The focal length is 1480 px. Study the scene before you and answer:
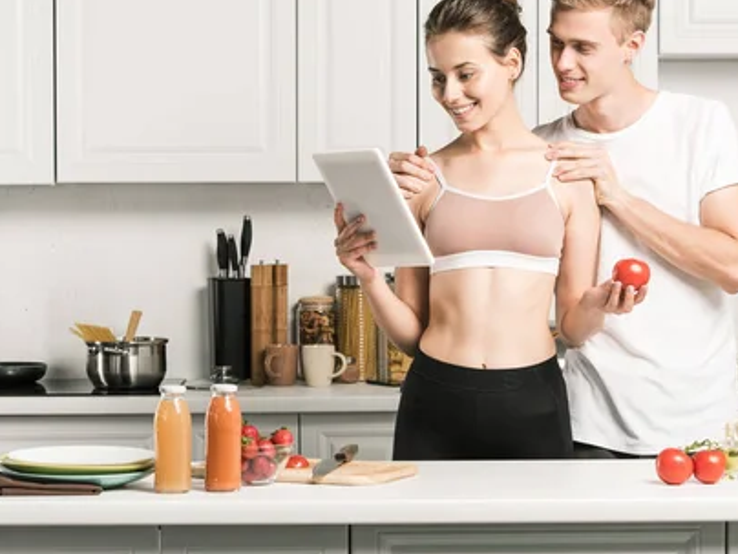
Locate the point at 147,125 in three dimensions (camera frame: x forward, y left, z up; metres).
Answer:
(4.43, 0.66, 0.45)

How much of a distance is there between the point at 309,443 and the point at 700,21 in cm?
171

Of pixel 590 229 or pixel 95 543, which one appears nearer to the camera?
pixel 95 543

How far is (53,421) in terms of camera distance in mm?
4234

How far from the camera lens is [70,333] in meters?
4.82

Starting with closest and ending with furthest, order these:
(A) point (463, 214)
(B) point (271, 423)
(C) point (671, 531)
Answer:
(C) point (671, 531) → (A) point (463, 214) → (B) point (271, 423)

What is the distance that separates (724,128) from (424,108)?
58.1 inches

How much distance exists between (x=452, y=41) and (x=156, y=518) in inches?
43.1

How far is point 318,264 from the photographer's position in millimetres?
4799

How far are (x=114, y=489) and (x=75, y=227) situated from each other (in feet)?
7.83

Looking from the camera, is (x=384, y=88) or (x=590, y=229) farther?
(x=384, y=88)

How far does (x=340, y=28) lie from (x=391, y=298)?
1593 millimetres

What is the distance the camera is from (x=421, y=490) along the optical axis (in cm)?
252

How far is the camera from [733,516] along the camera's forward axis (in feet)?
7.97

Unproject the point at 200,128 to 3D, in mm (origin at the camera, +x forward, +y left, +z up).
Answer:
(4422, 504, 441)

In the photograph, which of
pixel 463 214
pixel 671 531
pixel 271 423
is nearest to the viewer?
pixel 671 531

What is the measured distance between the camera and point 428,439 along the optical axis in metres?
2.99

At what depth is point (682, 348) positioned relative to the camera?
3.05 m

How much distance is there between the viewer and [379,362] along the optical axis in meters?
4.51

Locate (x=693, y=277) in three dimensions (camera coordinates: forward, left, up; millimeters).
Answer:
(3064, -675, 0)

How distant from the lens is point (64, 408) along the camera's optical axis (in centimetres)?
421

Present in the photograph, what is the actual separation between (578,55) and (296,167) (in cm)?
155

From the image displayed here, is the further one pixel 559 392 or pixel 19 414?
pixel 19 414
